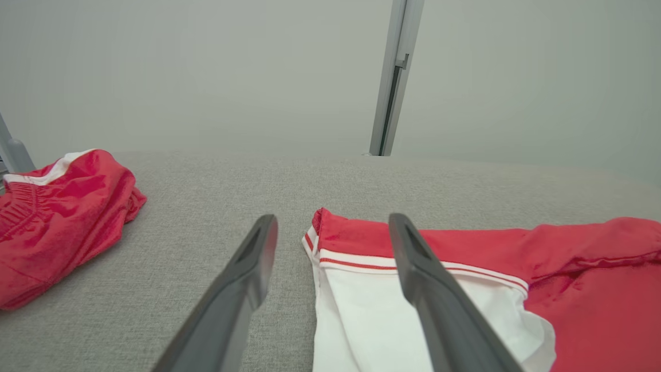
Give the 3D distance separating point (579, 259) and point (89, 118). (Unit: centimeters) roughly 98.7 cm
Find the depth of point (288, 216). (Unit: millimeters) roughly 290 mm
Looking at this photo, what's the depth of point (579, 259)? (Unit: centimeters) roughly 22.3 cm
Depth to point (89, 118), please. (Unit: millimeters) roughly 713 mm
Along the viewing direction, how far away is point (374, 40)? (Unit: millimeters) roughly 661 mm
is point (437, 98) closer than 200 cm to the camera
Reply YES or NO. YES
